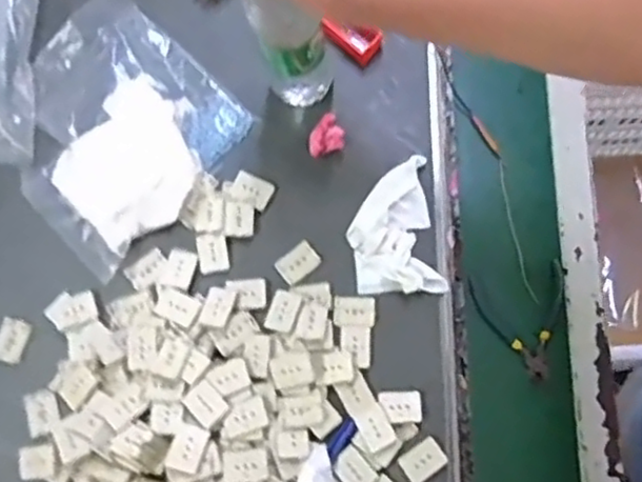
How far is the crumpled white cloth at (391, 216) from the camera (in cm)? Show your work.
Endpoints: (413, 155), (437, 295)
True span ≈ 13.4 cm
Span in the image = √((437 - 413)² + (295 - 155)²) = 142 px
Focal length ≈ 700 px
Depth = focal length · true span / span in the image = 700 · 13.4 / 142 = 66.1 cm
